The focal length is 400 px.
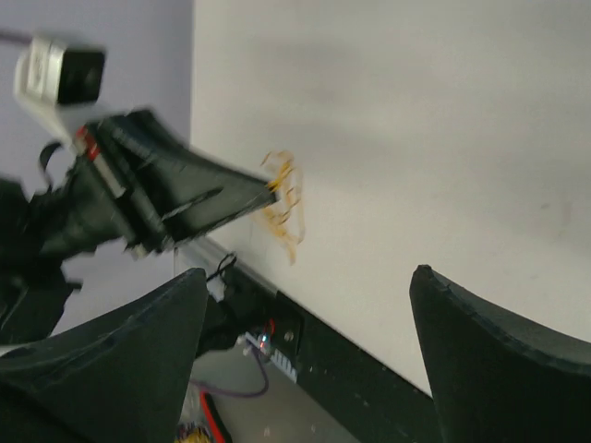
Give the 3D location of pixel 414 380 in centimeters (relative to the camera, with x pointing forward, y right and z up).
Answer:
(43.6, 13.3, -17.8)

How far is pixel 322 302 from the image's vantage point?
0.533 m

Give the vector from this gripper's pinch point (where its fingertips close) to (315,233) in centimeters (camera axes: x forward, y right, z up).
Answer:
(37.2, 2.1, 0.2)

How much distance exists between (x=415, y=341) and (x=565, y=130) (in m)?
0.254

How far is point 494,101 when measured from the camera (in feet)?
1.066

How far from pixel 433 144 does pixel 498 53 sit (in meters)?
0.092

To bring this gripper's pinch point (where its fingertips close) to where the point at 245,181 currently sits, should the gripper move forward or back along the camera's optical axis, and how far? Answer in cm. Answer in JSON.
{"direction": "forward", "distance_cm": 12.0}

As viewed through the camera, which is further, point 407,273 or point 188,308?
point 407,273

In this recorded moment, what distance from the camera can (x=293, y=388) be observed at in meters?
0.619

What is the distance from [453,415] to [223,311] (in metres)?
0.549

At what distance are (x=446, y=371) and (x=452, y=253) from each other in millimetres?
292

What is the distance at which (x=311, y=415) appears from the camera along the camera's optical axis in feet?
1.954

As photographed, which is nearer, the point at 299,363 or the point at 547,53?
the point at 547,53

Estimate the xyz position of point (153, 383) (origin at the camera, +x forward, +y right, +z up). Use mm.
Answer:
(97, -34, -39)

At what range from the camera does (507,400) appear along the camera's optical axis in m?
0.073

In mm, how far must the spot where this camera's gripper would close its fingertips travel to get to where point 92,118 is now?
227

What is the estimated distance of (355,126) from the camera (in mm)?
439

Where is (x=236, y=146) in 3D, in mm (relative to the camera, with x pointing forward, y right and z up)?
(623, -91, 118)

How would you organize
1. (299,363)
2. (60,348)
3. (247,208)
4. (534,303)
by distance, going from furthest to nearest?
1. (299,363)
2. (534,303)
3. (247,208)
4. (60,348)

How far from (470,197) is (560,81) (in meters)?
0.114

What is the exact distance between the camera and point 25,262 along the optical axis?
30.9 cm

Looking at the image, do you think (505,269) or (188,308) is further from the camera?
(505,269)

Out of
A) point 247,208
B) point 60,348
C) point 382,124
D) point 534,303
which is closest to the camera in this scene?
point 60,348

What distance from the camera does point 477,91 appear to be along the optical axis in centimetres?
33.4

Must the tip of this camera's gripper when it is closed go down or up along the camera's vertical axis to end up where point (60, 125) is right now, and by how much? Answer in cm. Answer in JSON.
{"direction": "up", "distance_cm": 8.1}

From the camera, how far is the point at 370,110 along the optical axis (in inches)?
16.52

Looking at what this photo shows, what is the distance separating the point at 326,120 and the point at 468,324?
15.99 inches
